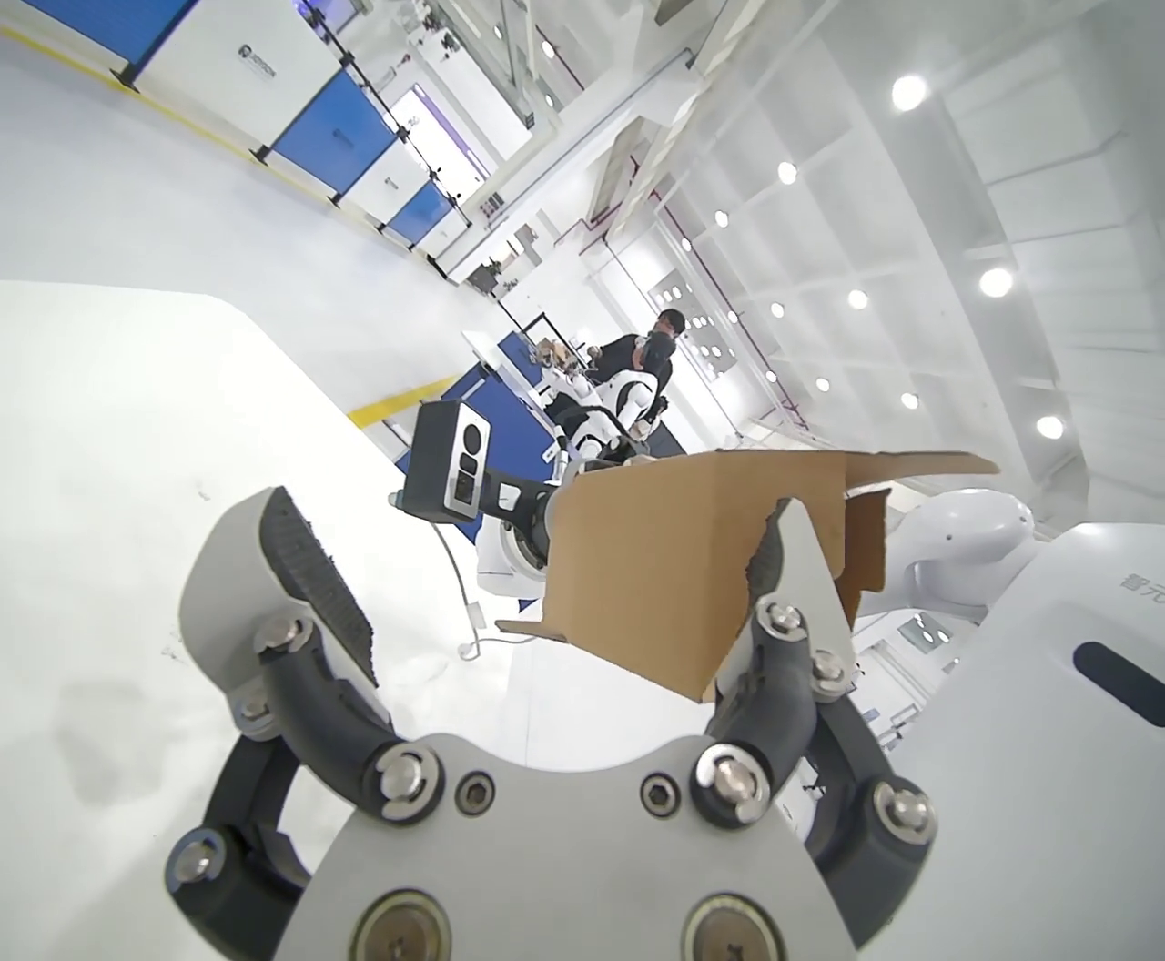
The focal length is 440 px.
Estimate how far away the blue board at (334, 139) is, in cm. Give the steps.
Actual size ≈ 78.6 cm
Edge pixels: (305, 170), (371, 102)
Apparent size = √((371 − 305)² + (170 − 102)²) = 95 px
Distance from the camera = focal length × actual size / apparent size = 440 × 78.6 / 95 = 364.0 cm
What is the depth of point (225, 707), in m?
0.265
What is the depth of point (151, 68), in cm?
210.7
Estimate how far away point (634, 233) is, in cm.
638.3
